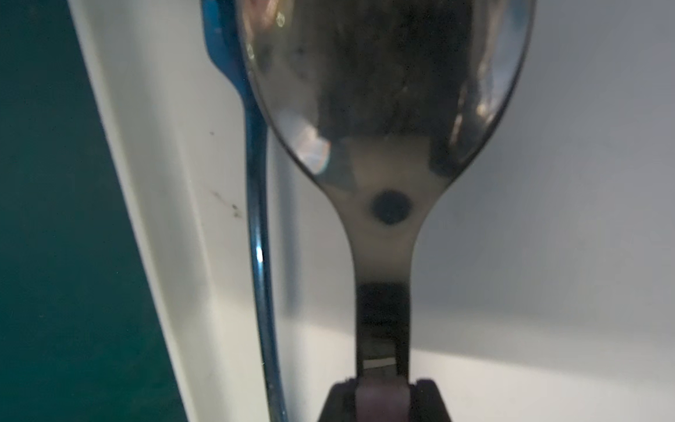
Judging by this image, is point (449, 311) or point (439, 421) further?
point (449, 311)

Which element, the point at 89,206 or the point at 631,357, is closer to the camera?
the point at 631,357

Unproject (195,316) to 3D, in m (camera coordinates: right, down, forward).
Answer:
(-0.041, 0.029, 0.121)

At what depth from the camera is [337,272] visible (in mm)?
106

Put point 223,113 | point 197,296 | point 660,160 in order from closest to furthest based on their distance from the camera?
point 660,160 < point 223,113 < point 197,296

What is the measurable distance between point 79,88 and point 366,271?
0.085 meters

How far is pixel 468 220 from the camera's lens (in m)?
0.091

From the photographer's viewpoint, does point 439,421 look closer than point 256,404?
Yes

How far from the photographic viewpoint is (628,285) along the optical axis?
0.087 m

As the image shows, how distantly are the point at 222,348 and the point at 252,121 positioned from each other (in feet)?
0.238

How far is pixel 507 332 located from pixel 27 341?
0.167 meters

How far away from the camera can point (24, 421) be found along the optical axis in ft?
0.584

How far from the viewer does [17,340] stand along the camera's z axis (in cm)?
15.6

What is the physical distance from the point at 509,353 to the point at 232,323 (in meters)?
0.080

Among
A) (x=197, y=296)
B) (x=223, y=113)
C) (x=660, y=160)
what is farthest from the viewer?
(x=197, y=296)

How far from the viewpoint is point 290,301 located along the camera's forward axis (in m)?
0.114

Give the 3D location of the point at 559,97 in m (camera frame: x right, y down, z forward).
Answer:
(0.045, -0.021, 0.075)

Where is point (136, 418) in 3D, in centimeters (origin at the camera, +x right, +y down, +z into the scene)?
(-7.5, 7.3, 15.8)

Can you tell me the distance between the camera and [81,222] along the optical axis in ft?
0.406

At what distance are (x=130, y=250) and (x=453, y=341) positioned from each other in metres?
0.098

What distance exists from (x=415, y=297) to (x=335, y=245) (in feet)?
0.080

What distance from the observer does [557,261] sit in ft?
0.293

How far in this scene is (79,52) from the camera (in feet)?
0.329
